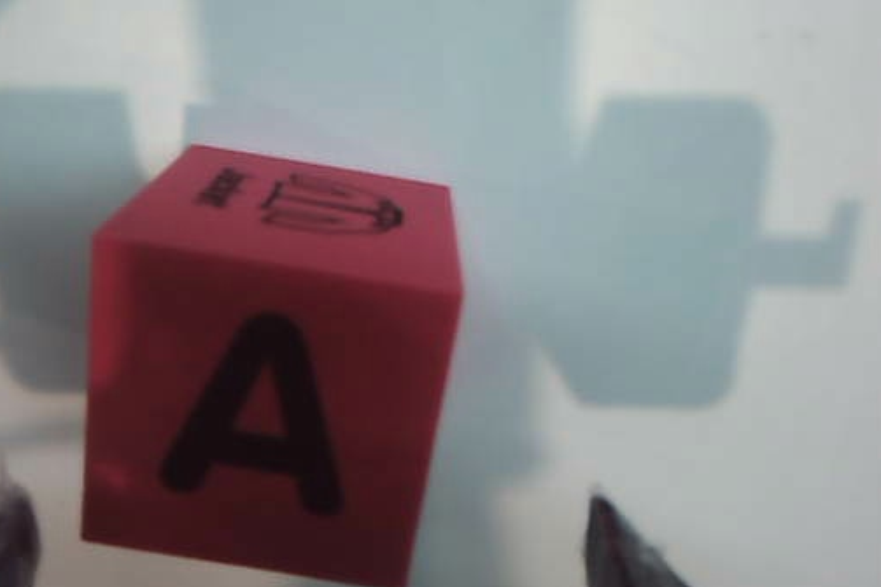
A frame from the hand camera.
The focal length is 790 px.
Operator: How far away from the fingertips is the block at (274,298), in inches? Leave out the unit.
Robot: 1.1
